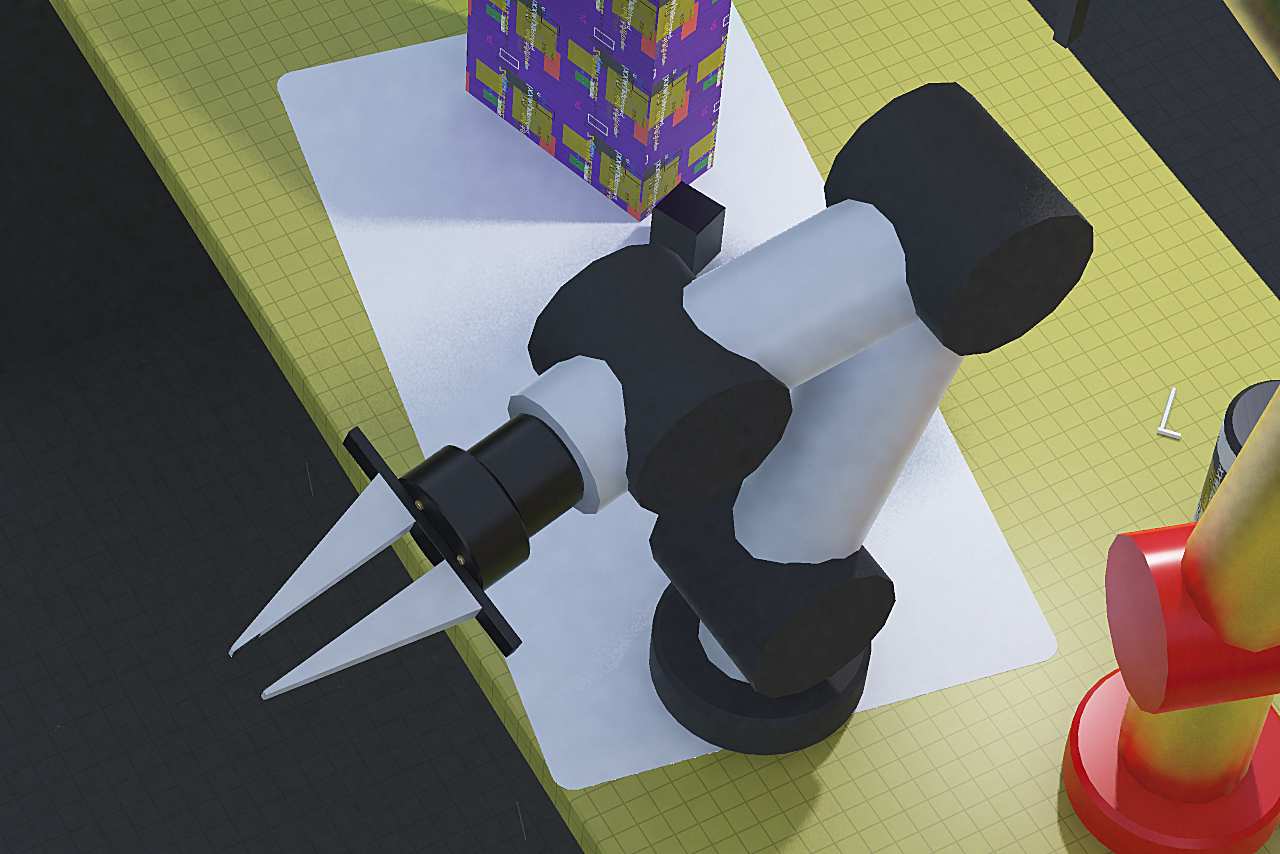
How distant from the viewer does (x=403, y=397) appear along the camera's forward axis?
2.165 meters

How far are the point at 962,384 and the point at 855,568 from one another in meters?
0.287

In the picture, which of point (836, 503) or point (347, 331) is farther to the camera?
point (347, 331)

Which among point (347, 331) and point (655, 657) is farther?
point (347, 331)

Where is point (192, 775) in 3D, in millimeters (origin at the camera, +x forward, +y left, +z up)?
(2927, 361, -281)

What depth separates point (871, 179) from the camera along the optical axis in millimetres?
1805

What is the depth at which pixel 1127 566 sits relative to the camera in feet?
6.194

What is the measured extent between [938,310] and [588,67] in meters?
0.480

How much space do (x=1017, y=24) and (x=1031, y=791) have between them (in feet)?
1.941

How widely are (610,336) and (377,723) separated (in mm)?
1211

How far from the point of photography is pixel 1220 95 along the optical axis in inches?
135.90

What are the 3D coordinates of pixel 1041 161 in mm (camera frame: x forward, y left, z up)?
(2311, -256, 169)

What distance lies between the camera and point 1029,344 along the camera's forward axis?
221.9 centimetres

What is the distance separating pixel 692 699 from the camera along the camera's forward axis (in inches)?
79.03

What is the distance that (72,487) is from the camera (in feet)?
10.151

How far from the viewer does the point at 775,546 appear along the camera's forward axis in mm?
1932

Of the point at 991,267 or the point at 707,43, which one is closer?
the point at 991,267

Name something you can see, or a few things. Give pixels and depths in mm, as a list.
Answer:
- block (689,226): 2202 mm
